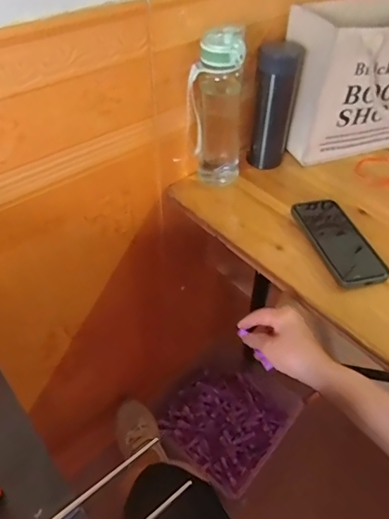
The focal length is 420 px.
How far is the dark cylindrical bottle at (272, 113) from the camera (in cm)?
69.1
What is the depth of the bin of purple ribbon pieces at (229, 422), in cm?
108.0
